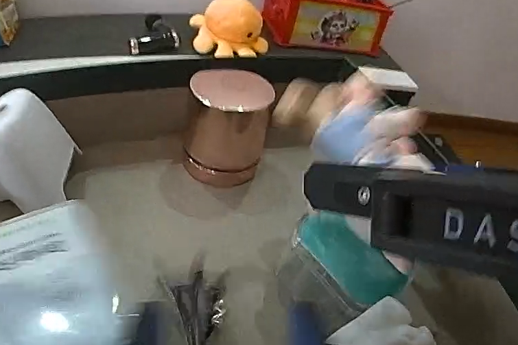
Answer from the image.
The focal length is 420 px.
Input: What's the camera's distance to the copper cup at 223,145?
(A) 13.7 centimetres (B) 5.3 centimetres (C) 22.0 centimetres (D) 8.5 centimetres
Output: (C) 22.0 centimetres
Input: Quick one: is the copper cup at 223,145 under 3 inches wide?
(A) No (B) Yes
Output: (B) Yes
